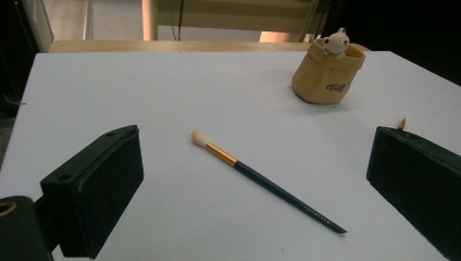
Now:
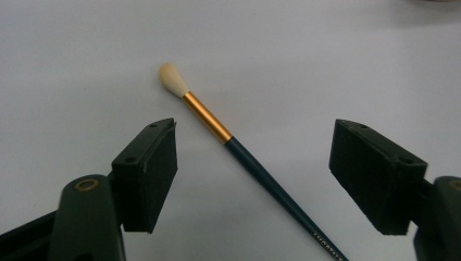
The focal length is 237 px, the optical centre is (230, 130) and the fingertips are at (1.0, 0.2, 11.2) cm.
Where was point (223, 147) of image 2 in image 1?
[233, 168]
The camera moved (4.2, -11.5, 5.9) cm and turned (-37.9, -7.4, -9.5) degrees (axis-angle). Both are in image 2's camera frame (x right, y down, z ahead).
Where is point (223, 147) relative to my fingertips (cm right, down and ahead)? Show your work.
In image 1: (233, 168)
Lens distortion: small
With the camera's turn undone = (233, 168) rotated by (37.9, 7.4, 9.5) degrees = (275, 3)
Shift in y = 3 - 147 = -144 px
Pixels from centre = 3 - 130 = -127 px
Depth = (focal length * move down - pixels from centre * move ahead) / shift = (237 * (-11.5) - (-127) * 5.9) / (-144) = (-2725.5 - (-749.3)) / (-144) = -1976.2 / (-144) = 13.7 cm
Right of the camera = (x - centre x) * depth / focal length = (223 - 230) * 13.7 / 237 = -0.4 cm
Down from the camera = (y - centre y) * depth / focal length = (147 - 130) * 13.7 / 237 = 1.0 cm
Offset = (right, down, depth) - fingertips = (-0.4, 1.0, 13.7) - (1.0, 0.2, 11.2) = (-1.4, 0.8, 2.5) cm
Is that point where the fingertips would close? no
